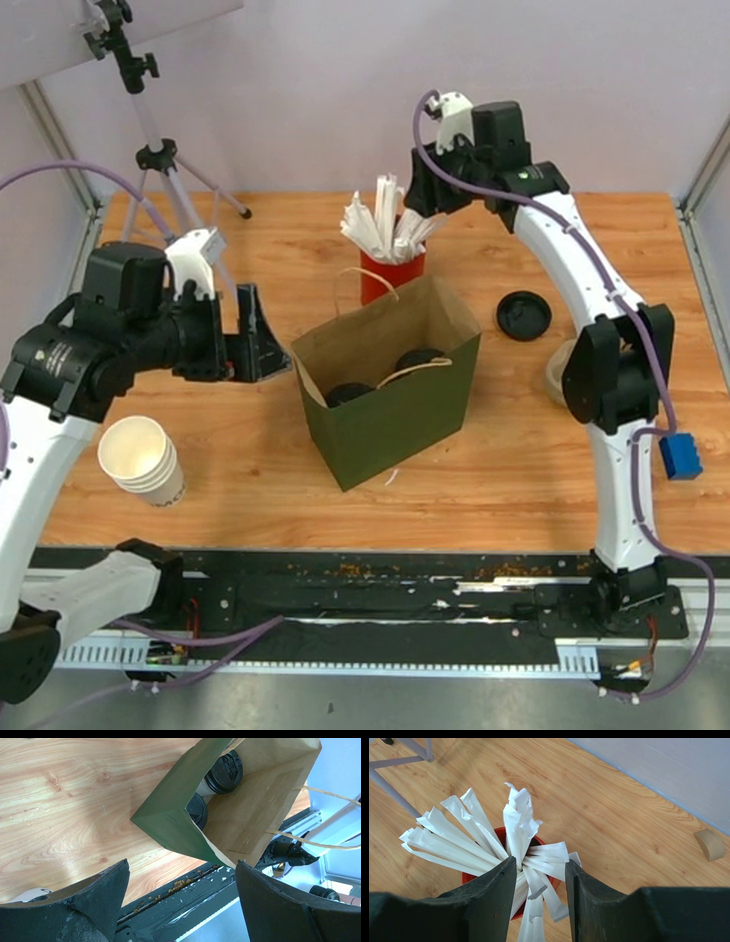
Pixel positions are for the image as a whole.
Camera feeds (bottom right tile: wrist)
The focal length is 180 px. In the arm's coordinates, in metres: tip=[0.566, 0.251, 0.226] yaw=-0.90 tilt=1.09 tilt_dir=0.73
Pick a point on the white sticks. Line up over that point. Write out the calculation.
White sticks: at (518, 823)
Spot straight below the gripper: (544, 863)
Gap right in the picture ≈ -0.015 m
Gap up in the picture ≈ 0.029 m
Picture right, in the arm's axes = (cos(yaw), sin(yaw)) = (cos(-0.90), sin(-0.90)) = (0.622, -0.783)
Picture up, in the arm's axes = (-sin(yaw), cos(yaw)) = (0.783, 0.622)
Move = gap right × picture right + gap up × picture up = -0.015 × (0.622, -0.783) + 0.029 × (0.783, 0.622) = (0.013, 0.030) m
Target = tip + move = (0.566, 0.251) + (0.013, 0.030) = (0.579, 0.281) m
Length of the move = √(0.013² + 0.030²) = 0.033 m
Already lined up (within 0.02 m)? 0.033 ≥ 0.02, so no
